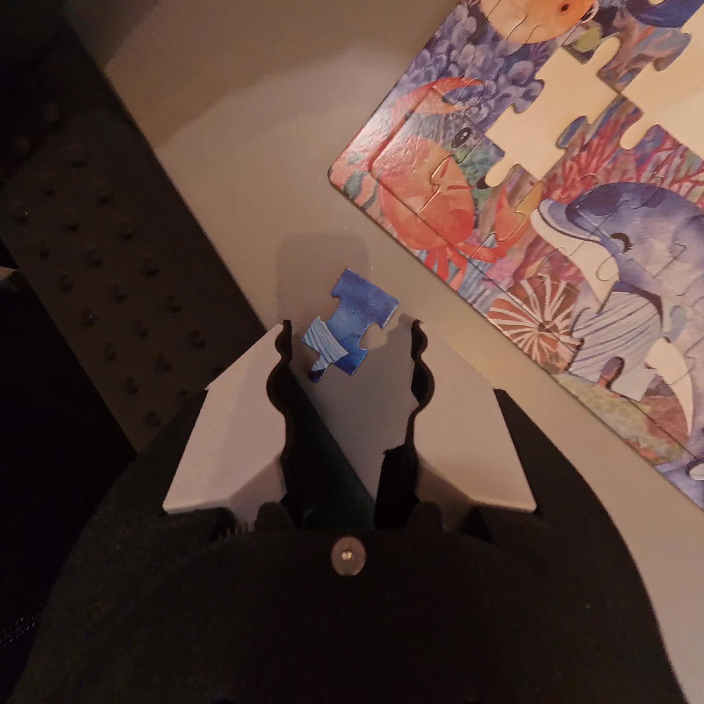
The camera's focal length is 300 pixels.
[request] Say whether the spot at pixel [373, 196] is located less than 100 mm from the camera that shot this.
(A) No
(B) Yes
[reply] A
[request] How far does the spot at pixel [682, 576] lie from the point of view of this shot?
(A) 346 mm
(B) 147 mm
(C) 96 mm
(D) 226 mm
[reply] B
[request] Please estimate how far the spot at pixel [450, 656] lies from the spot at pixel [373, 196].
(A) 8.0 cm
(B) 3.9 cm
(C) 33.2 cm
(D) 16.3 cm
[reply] D
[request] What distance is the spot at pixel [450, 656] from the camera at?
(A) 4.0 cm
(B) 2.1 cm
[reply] A
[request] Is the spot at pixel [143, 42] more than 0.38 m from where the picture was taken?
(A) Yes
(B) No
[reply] B
